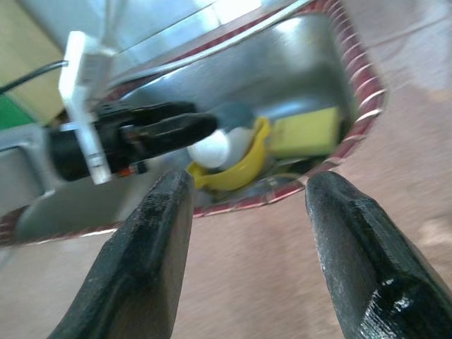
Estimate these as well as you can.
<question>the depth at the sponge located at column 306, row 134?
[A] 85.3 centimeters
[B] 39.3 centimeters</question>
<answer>B</answer>
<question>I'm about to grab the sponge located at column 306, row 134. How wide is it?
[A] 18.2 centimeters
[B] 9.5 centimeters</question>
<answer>B</answer>
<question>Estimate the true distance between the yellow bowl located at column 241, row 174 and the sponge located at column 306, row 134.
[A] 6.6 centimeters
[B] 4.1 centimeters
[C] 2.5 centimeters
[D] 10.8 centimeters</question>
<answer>D</answer>
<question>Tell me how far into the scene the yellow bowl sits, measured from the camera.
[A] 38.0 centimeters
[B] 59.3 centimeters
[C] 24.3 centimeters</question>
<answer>A</answer>
